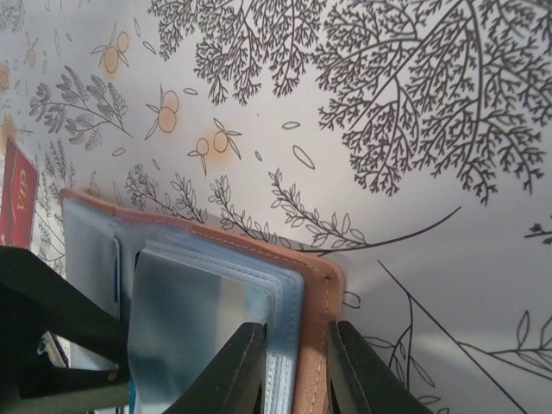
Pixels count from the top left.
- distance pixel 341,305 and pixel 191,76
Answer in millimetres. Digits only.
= 89
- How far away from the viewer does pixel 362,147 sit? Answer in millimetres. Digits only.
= 88
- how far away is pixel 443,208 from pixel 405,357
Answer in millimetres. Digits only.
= 36
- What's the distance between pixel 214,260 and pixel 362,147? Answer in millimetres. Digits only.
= 60
